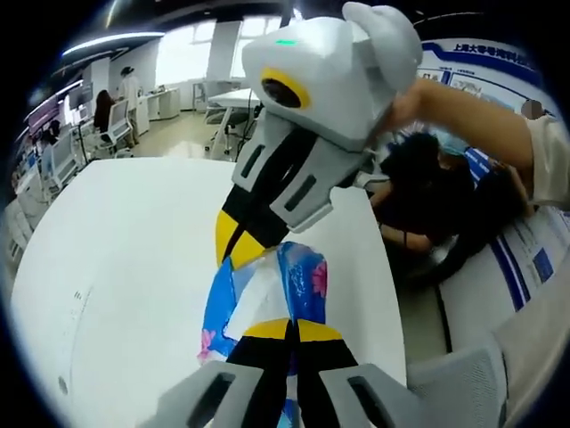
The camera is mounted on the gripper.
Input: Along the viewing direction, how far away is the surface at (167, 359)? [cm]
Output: 16 centimeters
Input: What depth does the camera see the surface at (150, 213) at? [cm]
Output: 32 centimeters
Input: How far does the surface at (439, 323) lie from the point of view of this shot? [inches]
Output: 42 inches
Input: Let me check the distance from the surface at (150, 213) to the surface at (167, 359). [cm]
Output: 30 centimeters
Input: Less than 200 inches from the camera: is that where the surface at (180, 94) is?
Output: yes
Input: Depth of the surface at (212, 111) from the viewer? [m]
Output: 1.71 meters
